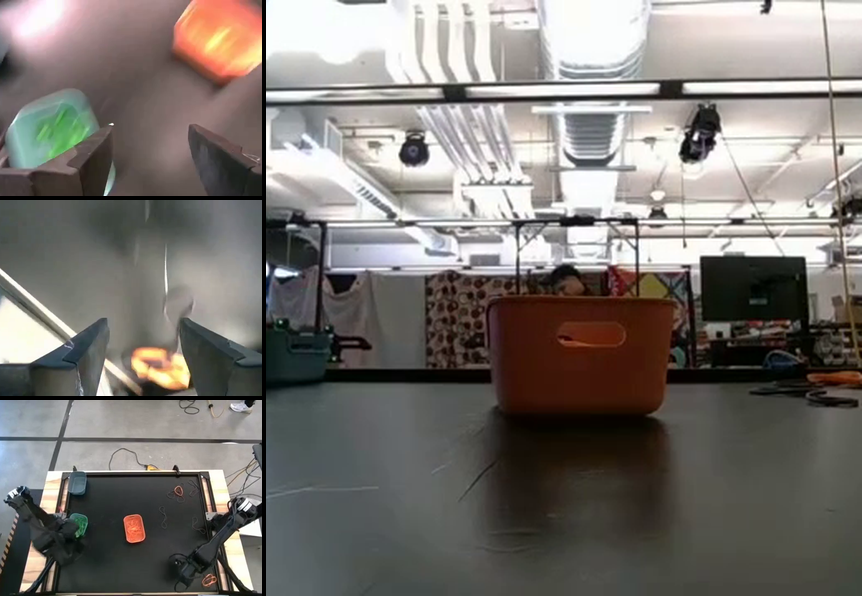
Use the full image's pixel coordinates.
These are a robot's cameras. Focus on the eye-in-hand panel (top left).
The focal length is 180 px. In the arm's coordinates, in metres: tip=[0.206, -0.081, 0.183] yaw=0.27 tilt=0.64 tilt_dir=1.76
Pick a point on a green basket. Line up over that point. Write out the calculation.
Green basket: pixel (46, 129)
Spot straight below the gripper: (135, 146)
Gap right in the image ≈ -0.142 m
Gap up in the image ≈ 0.025 m
Image right, in the arm's axes = (cos(yaw), sin(yaw)) = (cos(0.27), sin(0.27)) = (0.964, 0.267)
Image up, in the arm's axes = (-sin(yaw), cos(yaw)) = (-0.267, 0.964)
Move = gap right × image right + gap up × image up = -0.142 × (0.964, 0.267) + 0.025 × (-0.267, 0.964) = (-0.144, -0.014) m
New position = tip + move = (0.206, -0.081) + (-0.144, -0.014) = (0.062, -0.095) m
Distance to move = √((-0.144)² + (-0.014)²) = 0.145 m
Already lined up (within 0.02 m)? 0.145 ≥ 0.02, so no
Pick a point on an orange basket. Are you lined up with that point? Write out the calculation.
Orange basket: pixel (224, 38)
Spot straight below the gripper: (135, 146)
Gap right in the image ≈ 0.159 m
Gap up in the image ≈ 0.187 m
Image right, in the arm's axes = (cos(yaw), sin(yaw)) = (cos(0.27), sin(0.27)) = (0.964, 0.267)
Image up, in the arm's axes = (-sin(yaw), cos(yaw)) = (-0.267, 0.964)
Move = gap right × image right + gap up × image up = 0.159 × (0.964, 0.267) + 0.187 × (-0.267, 0.964) = (0.103, 0.223) m
New position = tip + move = (0.206, -0.081) + (0.103, 0.223) = (0.309, 0.142) m
Distance to move = √(0.103² + 0.223²) = 0.246 m
Lined up (within 0.02 m)? 0.246 ≥ 0.02, so no
